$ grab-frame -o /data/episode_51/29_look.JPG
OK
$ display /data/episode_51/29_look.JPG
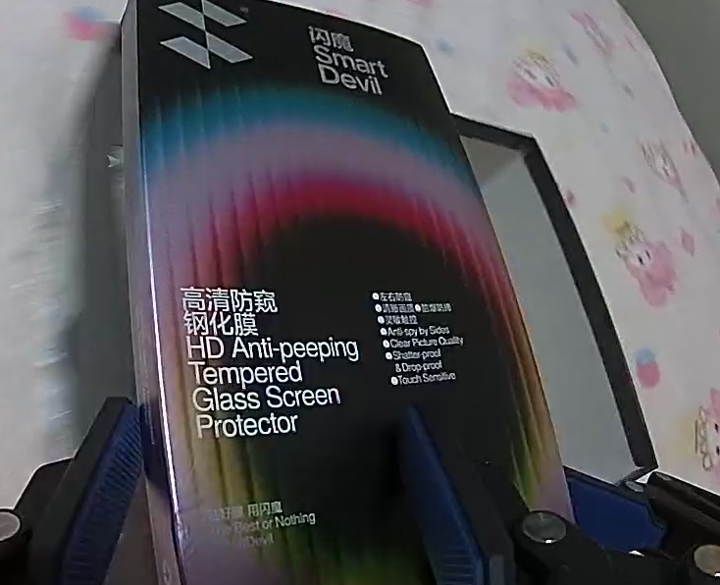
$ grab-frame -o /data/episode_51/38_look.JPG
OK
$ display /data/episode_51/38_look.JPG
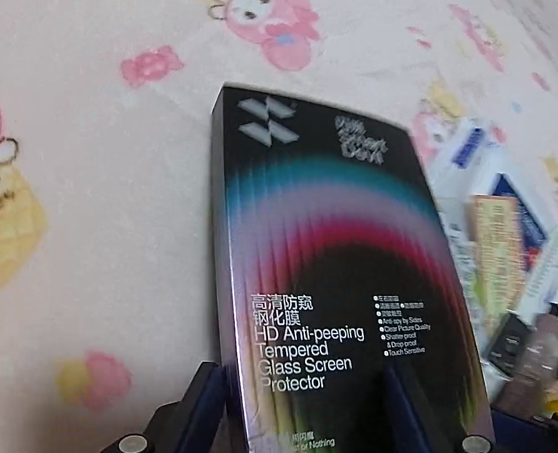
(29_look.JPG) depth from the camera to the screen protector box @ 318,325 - 12.2 cm
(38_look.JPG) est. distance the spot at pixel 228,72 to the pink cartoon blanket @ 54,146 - 9.0 cm
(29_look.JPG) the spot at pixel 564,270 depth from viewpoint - 38.9 cm
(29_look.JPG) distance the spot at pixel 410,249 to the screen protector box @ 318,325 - 3.4 cm
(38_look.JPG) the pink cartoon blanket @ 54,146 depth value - 13.1 cm
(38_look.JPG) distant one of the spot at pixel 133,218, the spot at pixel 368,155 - the spot at pixel 368,155
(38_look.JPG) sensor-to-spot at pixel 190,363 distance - 12.5 cm
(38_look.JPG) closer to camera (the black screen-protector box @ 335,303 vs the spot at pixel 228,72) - the black screen-protector box @ 335,303
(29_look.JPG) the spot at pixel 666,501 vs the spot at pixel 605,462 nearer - the spot at pixel 666,501
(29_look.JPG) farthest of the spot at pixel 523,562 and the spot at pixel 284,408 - the spot at pixel 284,408
